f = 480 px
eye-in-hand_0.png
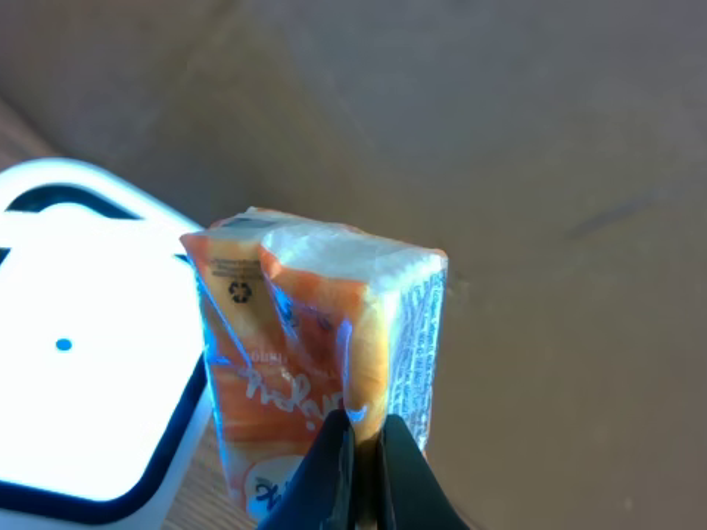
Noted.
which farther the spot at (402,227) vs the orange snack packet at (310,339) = the spot at (402,227)
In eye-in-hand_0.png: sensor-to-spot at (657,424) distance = 9.1 in
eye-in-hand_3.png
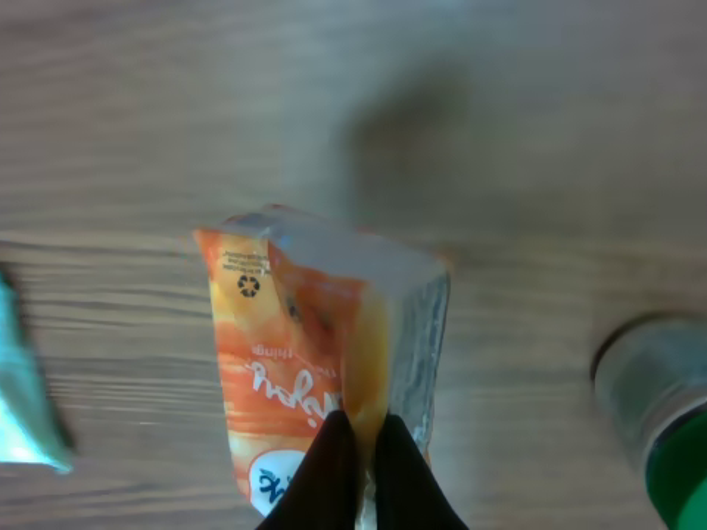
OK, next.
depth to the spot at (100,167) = 8.5 in
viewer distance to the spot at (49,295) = 9.7 in
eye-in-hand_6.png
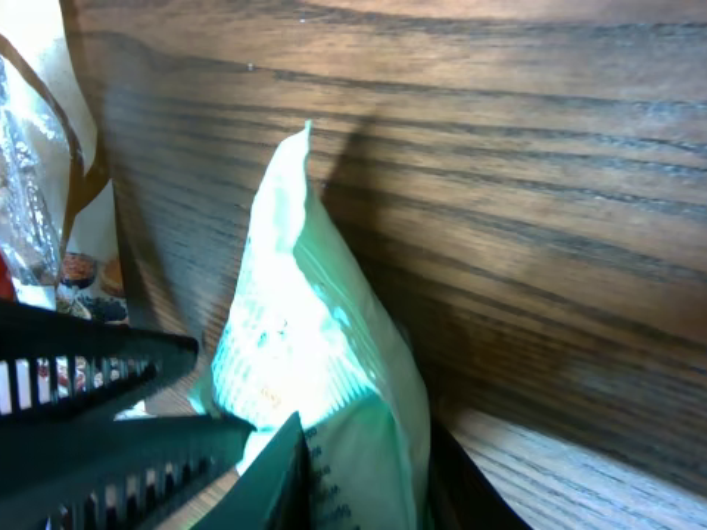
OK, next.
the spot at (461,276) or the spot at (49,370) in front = the spot at (461,276)
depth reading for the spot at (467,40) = 2.9 in
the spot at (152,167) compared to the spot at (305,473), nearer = the spot at (305,473)
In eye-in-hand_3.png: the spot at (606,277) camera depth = 8.2 in
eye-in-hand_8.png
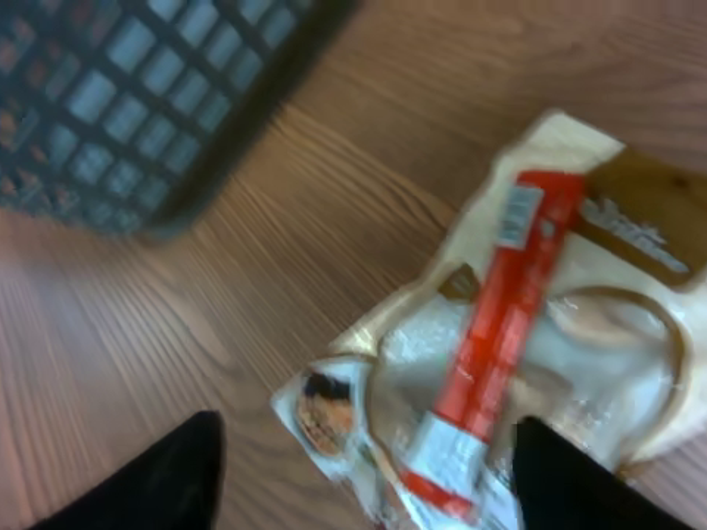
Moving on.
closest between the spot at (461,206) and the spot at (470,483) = the spot at (470,483)
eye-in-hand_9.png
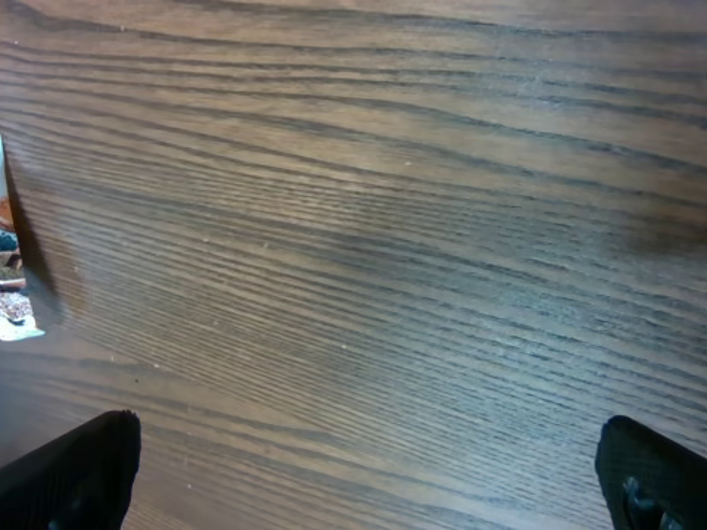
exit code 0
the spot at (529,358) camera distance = 5.5 in
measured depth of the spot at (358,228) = 5.9 in
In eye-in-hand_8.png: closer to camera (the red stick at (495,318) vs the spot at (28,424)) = the red stick at (495,318)
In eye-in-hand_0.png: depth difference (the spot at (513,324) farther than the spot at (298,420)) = 4.8 in
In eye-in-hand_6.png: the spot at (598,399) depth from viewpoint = 3.2 in
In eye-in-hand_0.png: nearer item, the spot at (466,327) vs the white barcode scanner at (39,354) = the white barcode scanner at (39,354)
